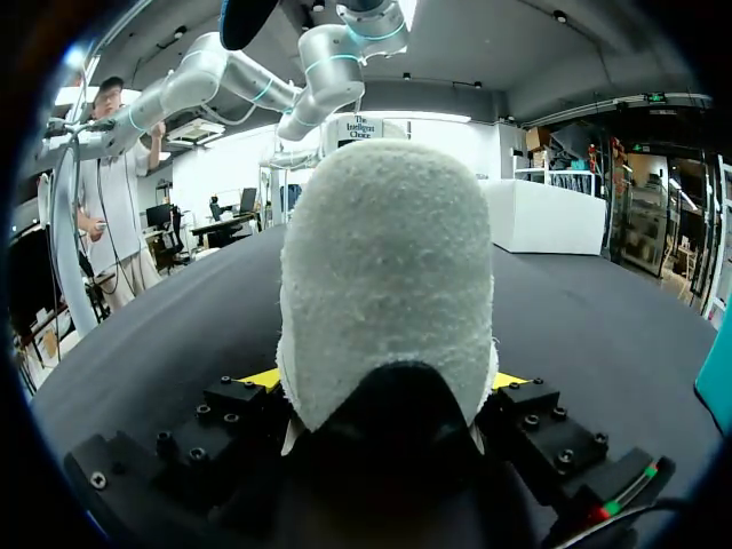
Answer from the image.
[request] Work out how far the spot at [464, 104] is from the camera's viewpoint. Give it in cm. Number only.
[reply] 365.2
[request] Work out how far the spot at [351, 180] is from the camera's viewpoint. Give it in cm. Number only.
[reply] 5.5
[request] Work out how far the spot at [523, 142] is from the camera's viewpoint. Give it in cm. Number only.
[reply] 378.3
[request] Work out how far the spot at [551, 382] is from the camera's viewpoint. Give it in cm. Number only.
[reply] 11.8
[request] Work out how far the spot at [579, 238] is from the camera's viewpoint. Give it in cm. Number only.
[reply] 40.2
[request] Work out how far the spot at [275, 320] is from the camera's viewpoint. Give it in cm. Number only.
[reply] 20.4
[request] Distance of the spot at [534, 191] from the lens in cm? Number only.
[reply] 36.7
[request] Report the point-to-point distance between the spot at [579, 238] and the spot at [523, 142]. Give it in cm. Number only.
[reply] 505.4
